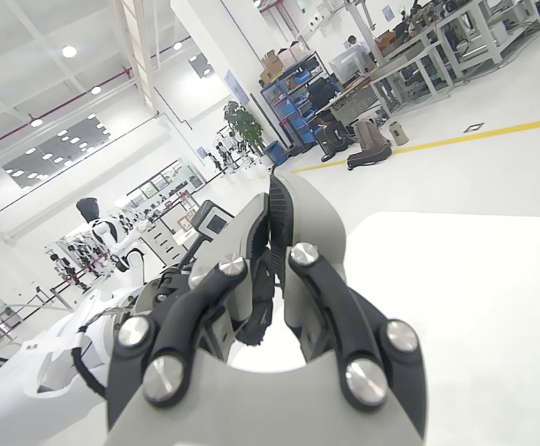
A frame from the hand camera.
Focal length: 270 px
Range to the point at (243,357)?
That's 0.666 m.
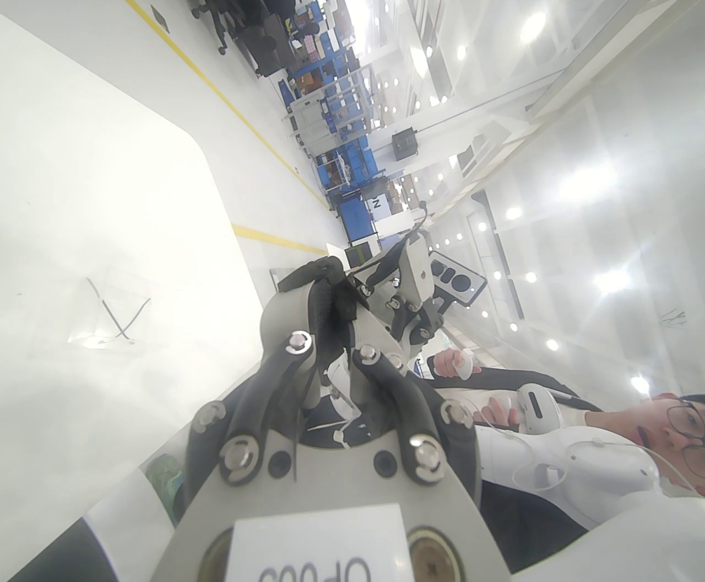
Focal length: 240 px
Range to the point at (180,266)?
That's 0.462 m.
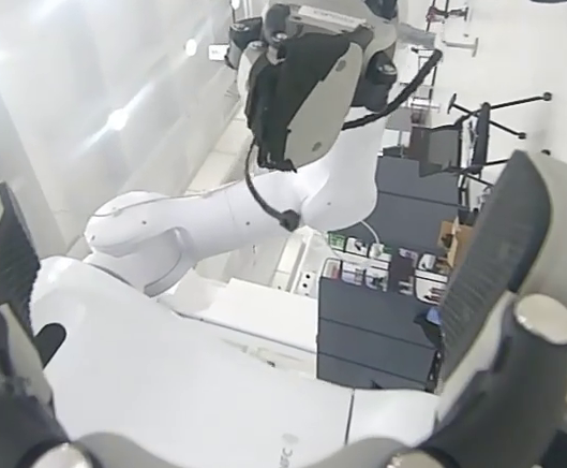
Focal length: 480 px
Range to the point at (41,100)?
That's 4.178 m.
